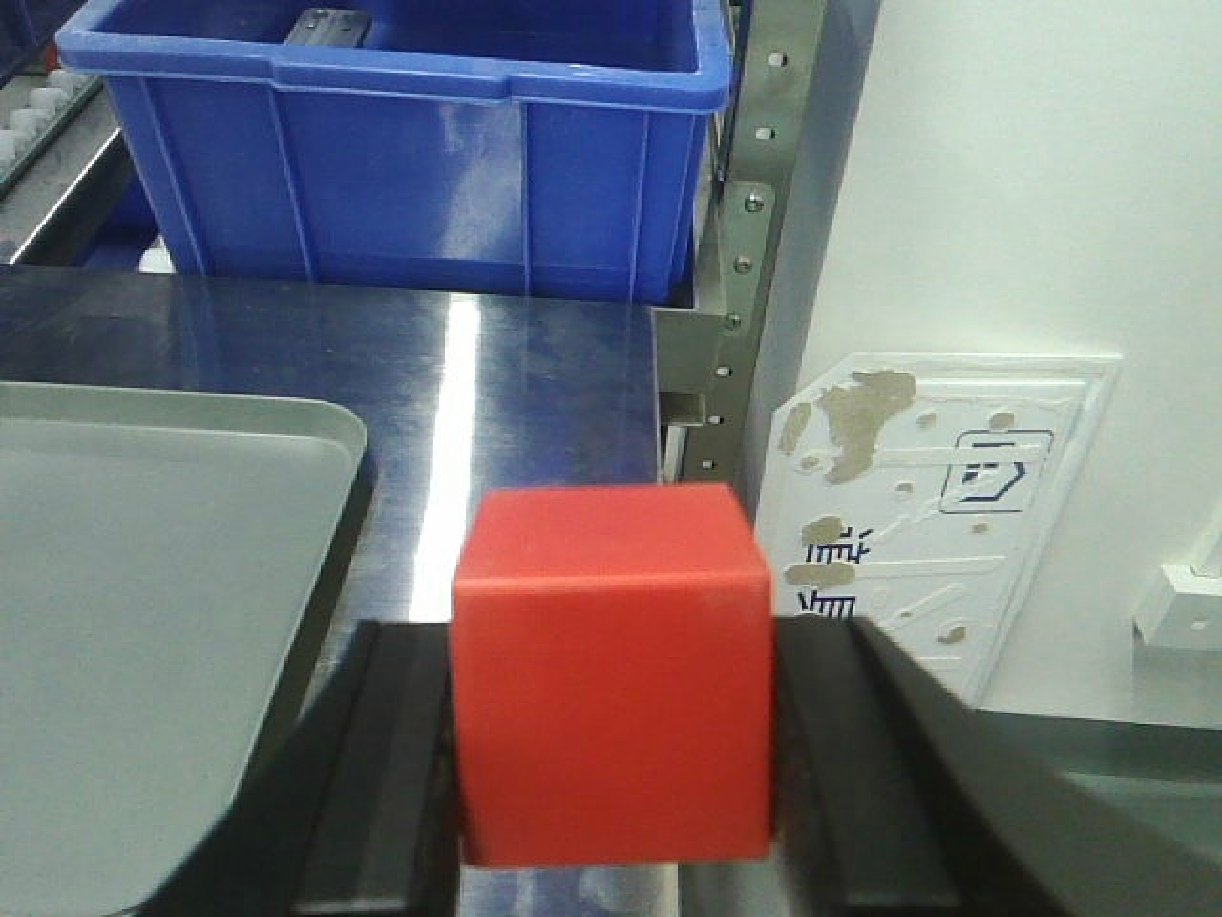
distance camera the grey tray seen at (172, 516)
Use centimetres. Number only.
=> 39.4
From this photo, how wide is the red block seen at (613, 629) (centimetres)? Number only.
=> 3.2
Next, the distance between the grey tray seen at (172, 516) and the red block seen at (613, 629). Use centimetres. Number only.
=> 35.1
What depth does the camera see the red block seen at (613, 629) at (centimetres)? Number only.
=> 9.5
